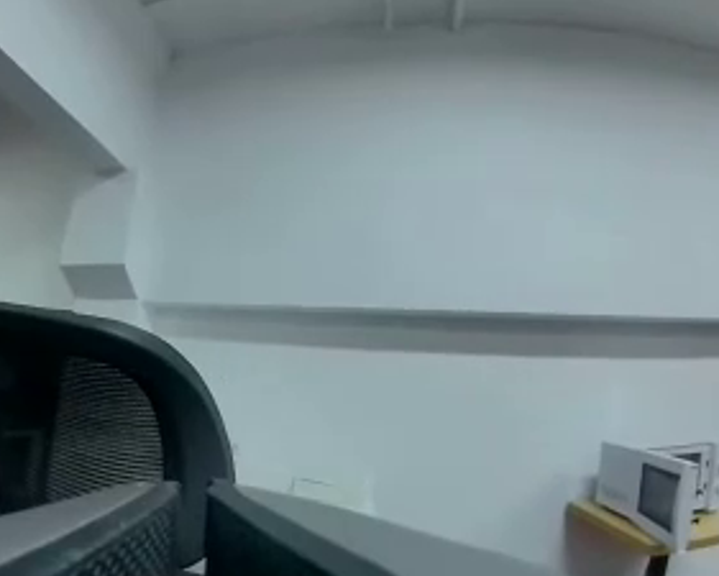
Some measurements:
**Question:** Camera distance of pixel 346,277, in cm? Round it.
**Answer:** roughly 173 cm

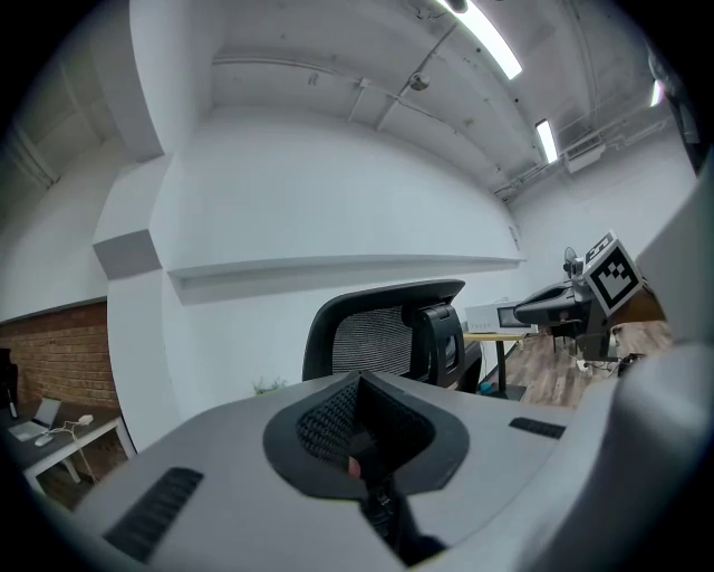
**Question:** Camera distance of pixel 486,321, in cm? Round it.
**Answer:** roughly 127 cm

